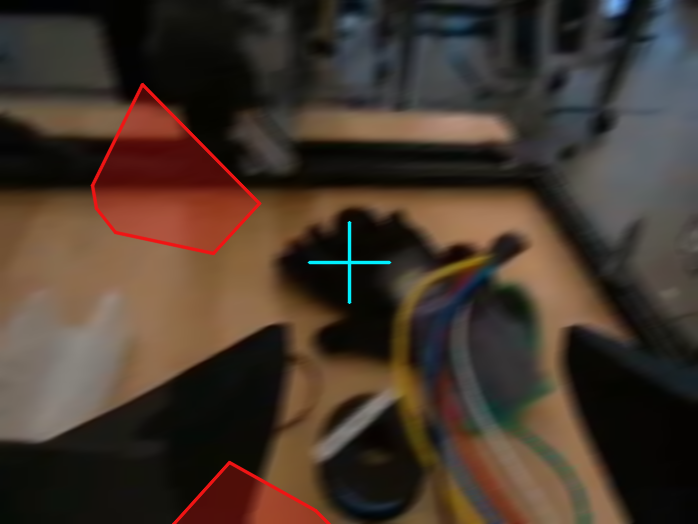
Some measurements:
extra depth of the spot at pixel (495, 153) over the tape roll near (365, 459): 11.1in
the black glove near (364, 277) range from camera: 15.7in
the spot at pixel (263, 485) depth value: 11.7in
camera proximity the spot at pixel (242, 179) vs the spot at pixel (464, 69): The spot at pixel (242, 179)
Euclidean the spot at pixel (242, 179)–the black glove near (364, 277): 7.6in
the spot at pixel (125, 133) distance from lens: 21.5in
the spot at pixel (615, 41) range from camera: 94.2in
